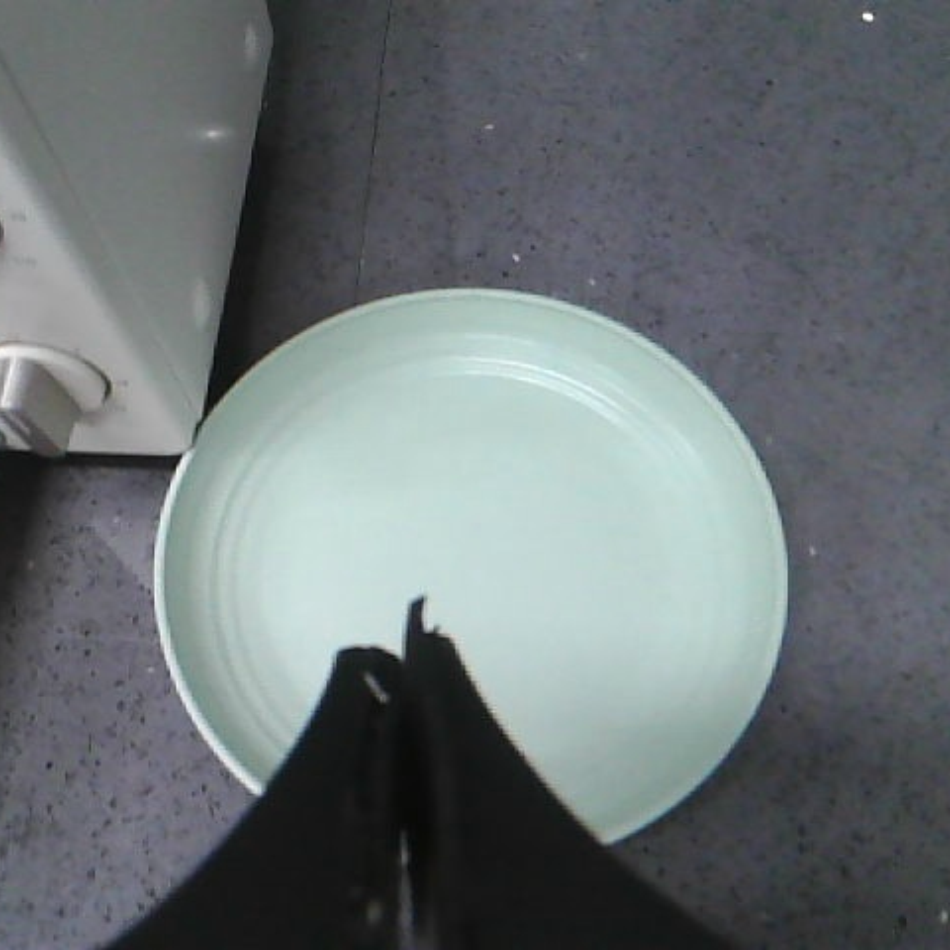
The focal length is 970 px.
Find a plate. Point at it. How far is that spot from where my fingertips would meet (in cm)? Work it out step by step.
Where the fingertips would meet: pixel (404, 719), depth ≈ 11.7 cm
Plate: pixel (493, 454), depth ≈ 34.5 cm
Ahead = object depth - fingertip depth = 34.5 - 11.7 = 22.8 cm
Right of the fingertips ≈ 3.7 cm
Down from the fingertips ≈ -3.1 cm
Straight-line distance = √(ahead² + right² + down²) = √(22.8² + 3.7² + (-3.1)²) = 23.3 cm
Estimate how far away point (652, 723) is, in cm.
29.4
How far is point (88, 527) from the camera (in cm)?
35.0
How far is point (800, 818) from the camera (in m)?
0.288
